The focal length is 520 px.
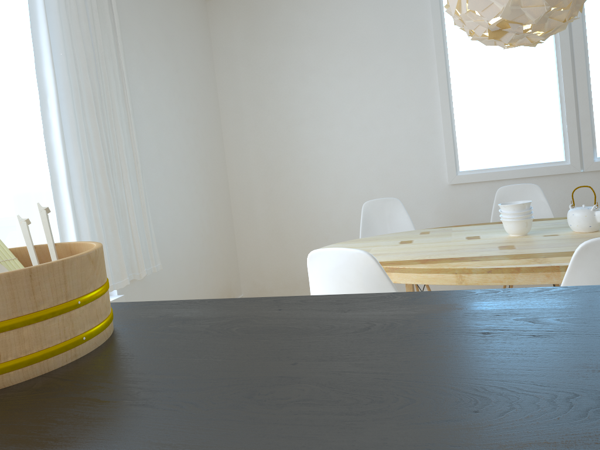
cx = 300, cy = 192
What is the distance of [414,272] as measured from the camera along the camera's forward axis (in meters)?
2.05

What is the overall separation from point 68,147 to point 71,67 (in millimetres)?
427

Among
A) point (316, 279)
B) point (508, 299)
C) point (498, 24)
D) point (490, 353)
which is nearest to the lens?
point (490, 353)

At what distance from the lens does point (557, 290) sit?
0.76 m

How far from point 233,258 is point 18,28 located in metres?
2.55

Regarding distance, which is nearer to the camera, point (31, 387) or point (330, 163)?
point (31, 387)

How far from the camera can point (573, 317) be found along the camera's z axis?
644mm

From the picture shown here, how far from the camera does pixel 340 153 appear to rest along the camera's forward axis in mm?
4319

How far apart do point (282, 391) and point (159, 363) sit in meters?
0.20

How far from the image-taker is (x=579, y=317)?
642mm

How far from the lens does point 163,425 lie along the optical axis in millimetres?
484

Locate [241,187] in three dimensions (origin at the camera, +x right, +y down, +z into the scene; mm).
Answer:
(-517, -45, 4600)

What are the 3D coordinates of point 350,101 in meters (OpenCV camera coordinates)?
(0.41, -0.74, 4.26)

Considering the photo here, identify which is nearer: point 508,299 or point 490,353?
point 490,353

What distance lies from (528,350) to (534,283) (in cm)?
143

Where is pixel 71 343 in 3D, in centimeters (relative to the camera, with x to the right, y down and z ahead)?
(-31, 20, 70)

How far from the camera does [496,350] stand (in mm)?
570

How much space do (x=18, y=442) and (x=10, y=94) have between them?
248 centimetres

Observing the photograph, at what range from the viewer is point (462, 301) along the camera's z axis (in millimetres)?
766

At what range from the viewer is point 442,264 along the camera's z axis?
6.70ft

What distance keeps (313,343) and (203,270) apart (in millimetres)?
3503

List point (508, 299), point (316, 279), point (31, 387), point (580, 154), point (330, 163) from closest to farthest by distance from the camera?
point (31, 387) < point (508, 299) < point (316, 279) < point (580, 154) < point (330, 163)

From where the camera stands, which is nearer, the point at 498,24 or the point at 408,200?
the point at 498,24
